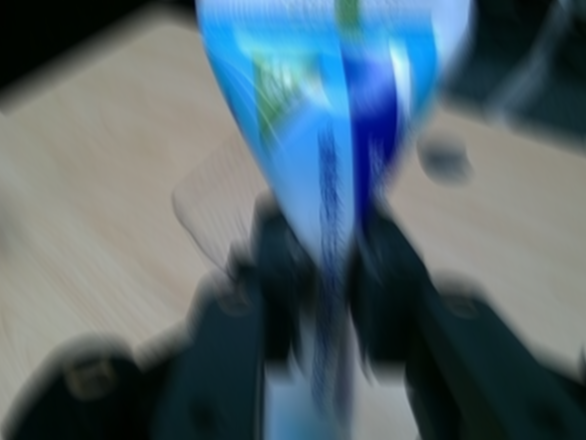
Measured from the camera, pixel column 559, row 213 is 354 mm away.
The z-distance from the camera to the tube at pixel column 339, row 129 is 76 mm.
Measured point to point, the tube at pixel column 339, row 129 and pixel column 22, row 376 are 351 mm apart.
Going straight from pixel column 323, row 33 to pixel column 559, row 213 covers 365 mm.
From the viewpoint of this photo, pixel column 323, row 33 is 74 mm away.
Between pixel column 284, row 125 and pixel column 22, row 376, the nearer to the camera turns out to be pixel column 284, row 125.
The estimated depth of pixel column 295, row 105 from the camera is 75 mm.
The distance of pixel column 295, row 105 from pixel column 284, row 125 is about 4 mm.
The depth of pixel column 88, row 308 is 340 mm.
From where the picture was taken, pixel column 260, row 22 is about 74 mm away.
